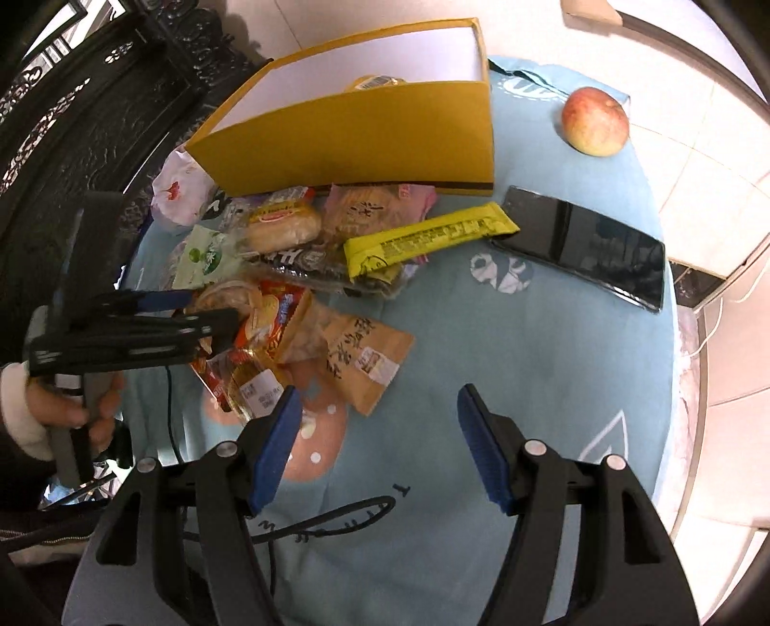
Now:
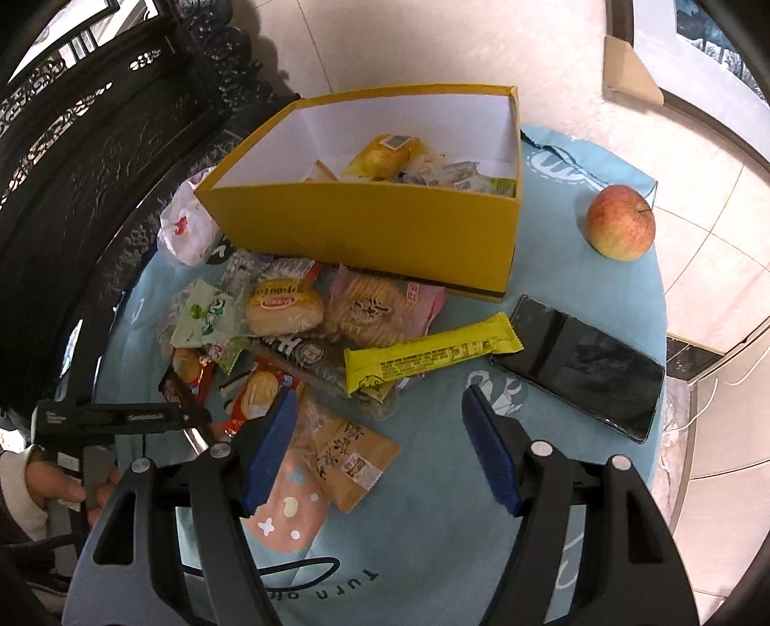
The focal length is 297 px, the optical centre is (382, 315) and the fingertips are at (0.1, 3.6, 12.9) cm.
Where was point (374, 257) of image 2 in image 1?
[362, 168]
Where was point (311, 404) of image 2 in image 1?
[318, 308]
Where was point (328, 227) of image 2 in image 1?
[317, 145]
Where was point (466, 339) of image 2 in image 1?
[461, 218]
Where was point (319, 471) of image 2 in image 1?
[333, 370]
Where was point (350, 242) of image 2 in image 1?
[337, 157]
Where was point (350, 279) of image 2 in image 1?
[343, 193]
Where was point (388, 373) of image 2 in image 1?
[389, 253]
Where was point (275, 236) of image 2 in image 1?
[268, 170]
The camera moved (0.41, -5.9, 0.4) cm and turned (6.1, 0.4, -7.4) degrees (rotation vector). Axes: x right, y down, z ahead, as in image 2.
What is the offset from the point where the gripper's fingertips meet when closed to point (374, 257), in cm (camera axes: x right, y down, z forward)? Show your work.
In image 1: (362, 168)
Lens distortion: too large to triangulate
Estimated depth ≈ 26.0 cm
Right of the camera = (x - centre x) * depth / focal length = (374 - 382) * 26.0 / 297 = -0.7 cm
Down from the camera = (y - centre y) * depth / focal length = (257 - 315) * 26.0 / 297 = -5.1 cm
From the fingertips = (right, down, depth) - fingertips = (-0.7, -5.1, 26.0) - (0.1, 3.6, 12.9) = (-0.8, -8.7, 13.1) cm
Would closing now pinch that exact spot? no
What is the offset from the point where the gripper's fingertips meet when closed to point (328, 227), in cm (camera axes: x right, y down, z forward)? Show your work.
In image 1: (317, 145)
Lens distortion: too large to triangulate
Estimated depth ≈ 24.3 cm
Right of the camera ≈ -4.6 cm
Down from the camera ≈ -7.5 cm
From the fingertips = (right, down, depth) - fingertips = (-4.6, -7.5, 24.3) - (0.1, 3.6, 12.9) = (-4.7, -11.1, 11.4) cm
Would closing now pinch that exact spot? no
